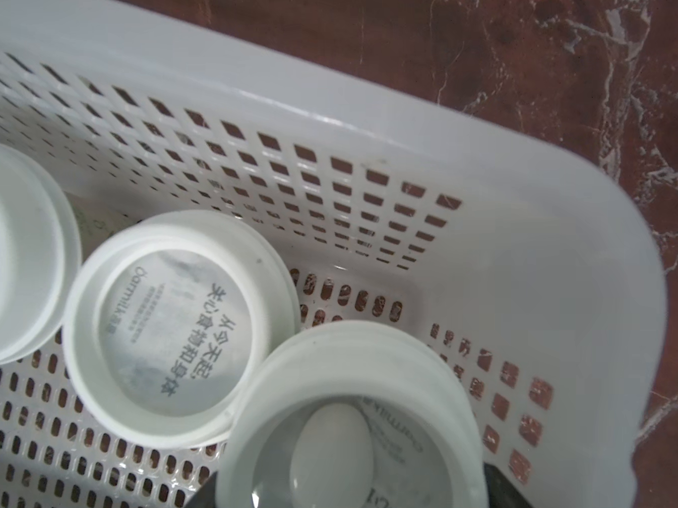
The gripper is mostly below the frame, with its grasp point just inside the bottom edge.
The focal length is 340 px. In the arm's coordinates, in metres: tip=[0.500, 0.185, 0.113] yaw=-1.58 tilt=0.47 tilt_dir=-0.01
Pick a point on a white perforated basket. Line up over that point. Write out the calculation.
White perforated basket: pixel (441, 227)
Where the gripper would land: (359, 389)
Error right in the image ~ 0.025 m
Error up in the image ~ 0.069 m
Image right, in the arm's axes = (cos(yaw), sin(yaw)) = (cos(-1.58), sin(-1.58)) = (-0.009, -1.000)
Image up, in the arm's axes = (-sin(yaw), cos(yaw)) = (1.000, -0.009)
Move = error right * image right + error up * image up = 0.025 * (-0.009, -1.000) + 0.069 * (1.000, -0.009) = (0.069, -0.026) m
Goal = tip + move = (0.500, 0.185) + (0.069, -0.026) = (0.569, 0.159) m
Length of the move = sqrt(0.069**2 + (-0.026)**2) = 0.074 m
Lined up before moving (within 0.02 m)? 0.074 >= 0.02, so no
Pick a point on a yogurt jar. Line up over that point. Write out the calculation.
Yogurt jar: pixel (182, 302)
Where the gripper would land: (359, 389)
Error right in the image ~ -0.057 m
Error up in the image ~ 0.046 m
Image right, in the arm's axes = (cos(yaw), sin(yaw)) = (cos(-1.58), sin(-1.58)) = (-0.009, -1.000)
Image up, in the arm's axes = (-sin(yaw), cos(yaw)) = (1.000, -0.009)
Move = error right * image right + error up * image up = -0.057 * (-0.009, -1.000) + 0.046 * (1.000, -0.009) = (0.047, 0.057) m
Goal = tip + move = (0.500, 0.185) + (0.047, 0.057) = (0.547, 0.242) m
Length of the move = sqrt(0.047**2 + 0.057**2) = 0.074 m
Lined up before moving (within 0.02 m)? 0.074 >= 0.02, so no
